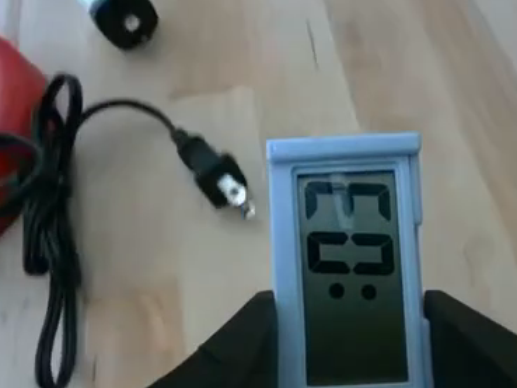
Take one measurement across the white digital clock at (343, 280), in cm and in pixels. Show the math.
Physical size ≈ 3.1 cm
Edge pixels: (273, 283), (419, 277)
Size in pixels = √((419 − 273)² + (283 − 277)²) = 146 px
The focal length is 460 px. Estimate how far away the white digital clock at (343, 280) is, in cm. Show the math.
Distance = focal length × physical size ÷ size in pixels = 460 × 3.1 ÷ 146 = 9.8 cm
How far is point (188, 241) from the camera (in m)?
0.196
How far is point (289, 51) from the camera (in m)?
0.230
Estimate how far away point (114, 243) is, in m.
0.200
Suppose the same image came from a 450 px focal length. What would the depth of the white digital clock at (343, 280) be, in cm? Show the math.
Distance = focal length × physical size ÷ size in pixels = 450 × 3.1 ÷ 146 = 9.6 cm
